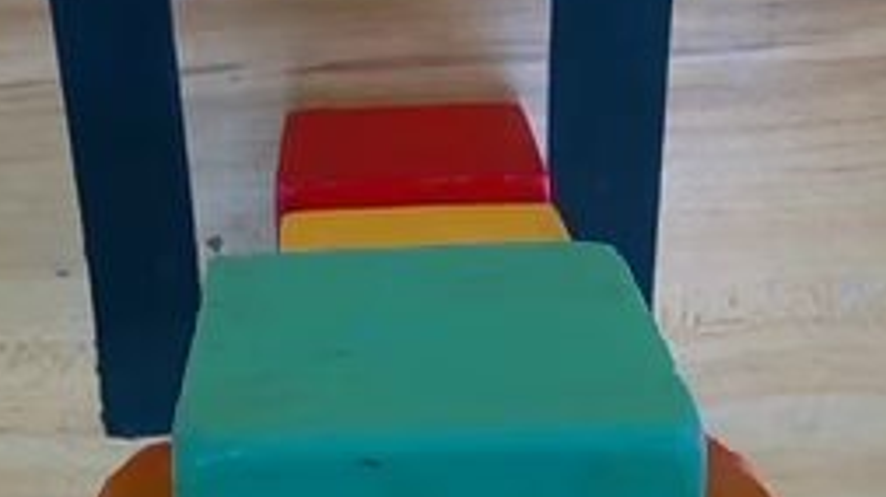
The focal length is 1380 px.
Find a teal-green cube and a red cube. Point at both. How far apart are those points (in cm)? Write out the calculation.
Teal-green cube: pixel (443, 467), depth: about 10.2 cm
Red cube: pixel (400, 152), depth: about 21.1 cm
Gap across the image: about 4.3 cm
Depth gap = 21.1 - 10.2 = 10.9 cm
Total distance = sqrt(gap across the image^2 + depth gap^2) = sqrt(4.3^2 + 10.9^2) = 11.7 cm
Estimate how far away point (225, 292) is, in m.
0.12
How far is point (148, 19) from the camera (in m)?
0.23
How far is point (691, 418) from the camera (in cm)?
10.3
